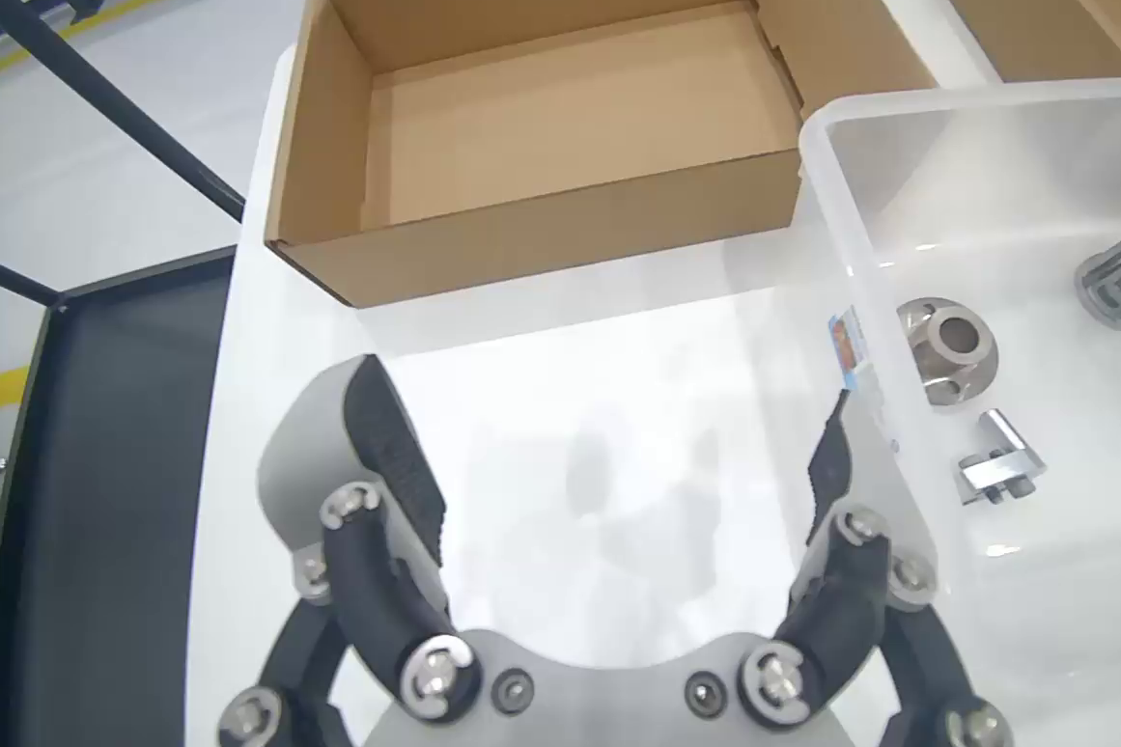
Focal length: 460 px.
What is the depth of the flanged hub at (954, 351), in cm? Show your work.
Actual size ≈ 5.2 cm
Endpoints: (936, 298), (971, 399)
Size in the image = √((971 - 936)² + (399 - 298)²) = 107 px
Depth = focal length · actual size / size in the image = 460 · 5.2 / 107 = 22.4 cm
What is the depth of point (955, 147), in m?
0.189
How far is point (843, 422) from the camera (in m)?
0.103
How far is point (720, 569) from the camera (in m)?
0.203
